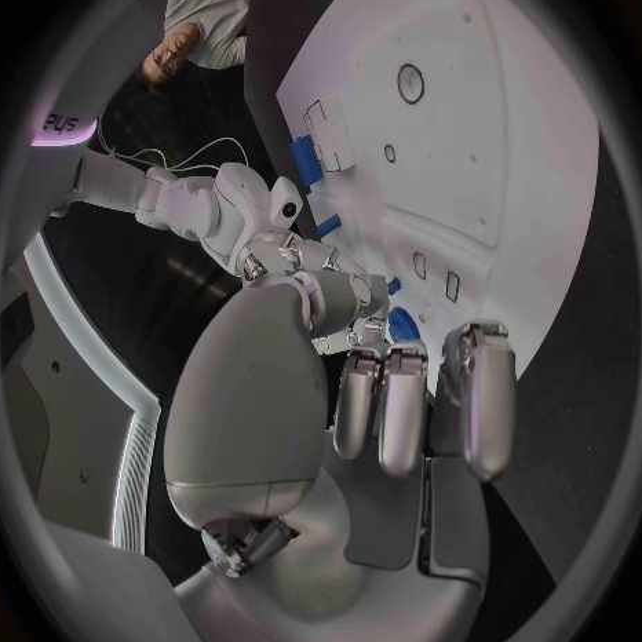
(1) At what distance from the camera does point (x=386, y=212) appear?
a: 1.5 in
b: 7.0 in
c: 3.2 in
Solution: b
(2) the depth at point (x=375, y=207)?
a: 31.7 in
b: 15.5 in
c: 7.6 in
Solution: c
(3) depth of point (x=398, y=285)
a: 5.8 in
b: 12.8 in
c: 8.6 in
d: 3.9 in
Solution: c
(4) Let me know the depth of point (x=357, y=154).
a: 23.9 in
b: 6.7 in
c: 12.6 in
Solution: b
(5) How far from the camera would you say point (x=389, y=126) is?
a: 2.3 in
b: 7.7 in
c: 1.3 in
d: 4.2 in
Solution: d
